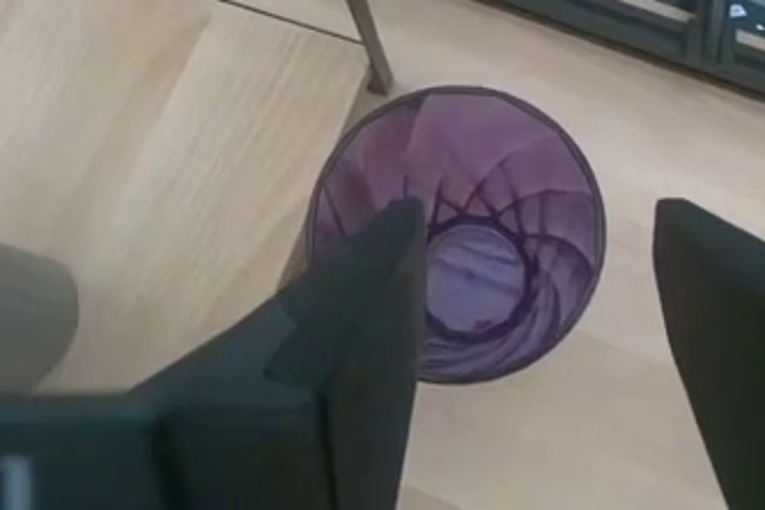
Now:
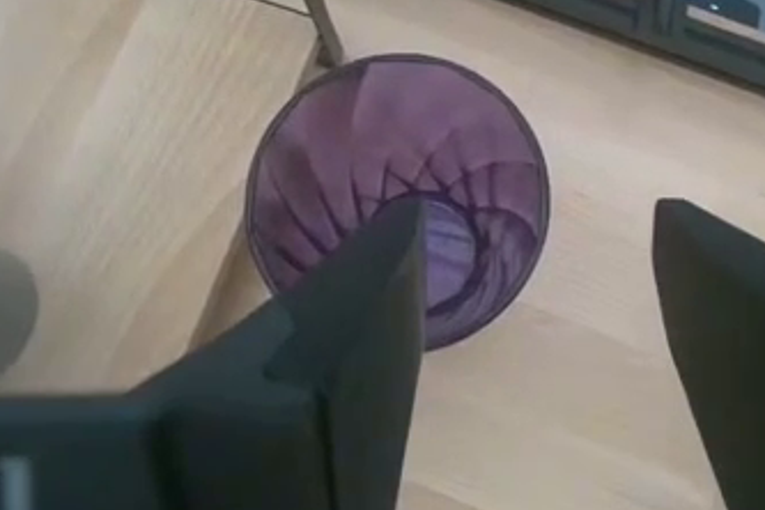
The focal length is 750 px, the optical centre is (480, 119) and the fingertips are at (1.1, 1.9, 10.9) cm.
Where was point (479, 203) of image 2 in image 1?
[529, 229]
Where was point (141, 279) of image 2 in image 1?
[200, 298]
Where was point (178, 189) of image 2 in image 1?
[234, 213]
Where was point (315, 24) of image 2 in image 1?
[367, 51]
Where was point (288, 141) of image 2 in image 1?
[346, 169]
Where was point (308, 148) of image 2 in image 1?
[365, 175]
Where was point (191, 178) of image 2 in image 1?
[247, 202]
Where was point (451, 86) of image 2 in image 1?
[504, 116]
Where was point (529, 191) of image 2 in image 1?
[583, 220]
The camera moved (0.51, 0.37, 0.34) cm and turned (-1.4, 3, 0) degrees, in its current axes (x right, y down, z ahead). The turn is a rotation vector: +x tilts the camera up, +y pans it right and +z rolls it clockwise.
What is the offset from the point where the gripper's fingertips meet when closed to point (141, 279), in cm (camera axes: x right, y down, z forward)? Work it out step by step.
Match in image 1: (200, 298)
Lens distortion: small, but the shift is too small to rely on once the turn is undone
Estimated depth ≈ 32.2 cm
Right of the camera = (x - centre x) × depth / focal length = (141 - 480) × 32.2 / 750 = -14.6 cm
Down from the camera = (y - centre y) × depth / focal length = (279 - 119) × 32.2 / 750 = 6.9 cm
From the fingertips = (right, down, depth) - fingertips = (-14.6, 6.9, 32.2) - (1.1, 1.9, 10.9) = (-15.7, 5.0, 21.3) cm
Between the fingers? no
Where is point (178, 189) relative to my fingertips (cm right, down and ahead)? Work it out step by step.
Match in image 1: (234, 213)
Lens distortion: small, but the shift is too small to rely on once the turn is undone
Estimated depth ≈ 33.4 cm
Right of the camera = (x - centre x) × depth / focal length = (178 - 480) × 33.4 / 750 = -13.4 cm
Down from the camera = (y - centre y) × depth / focal length = (189 - 119) × 33.4 / 750 = 3.1 cm
From the fingertips = (right, down, depth) - fingertips = (-13.4, 3.1, 33.4) - (1.1, 1.9, 10.9) = (-14.5, 1.2, 22.5) cm
Between the fingers? no
